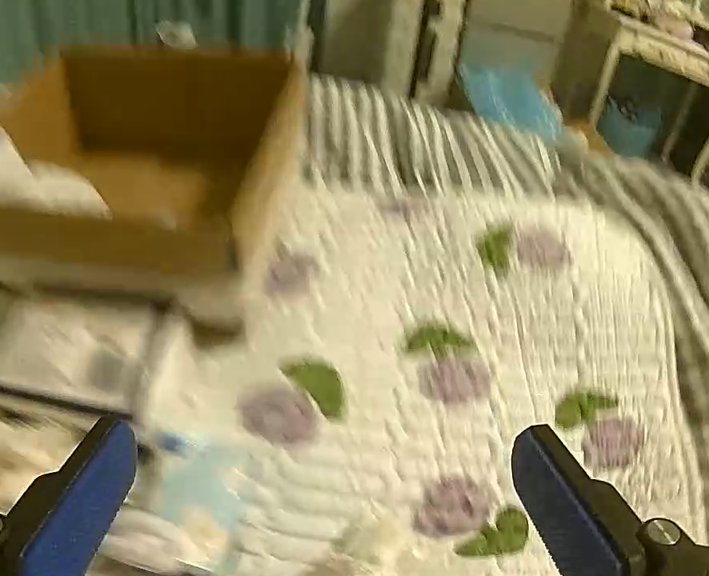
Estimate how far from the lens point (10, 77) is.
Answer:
Approx. 44.5in
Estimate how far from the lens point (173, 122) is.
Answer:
Approx. 15.0in
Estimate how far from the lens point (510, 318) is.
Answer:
Approx. 13.0in
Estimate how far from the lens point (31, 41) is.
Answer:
Approx. 46.5in
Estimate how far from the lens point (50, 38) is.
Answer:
Approx. 50.4in
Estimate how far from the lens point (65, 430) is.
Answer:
Approx. 8.7in
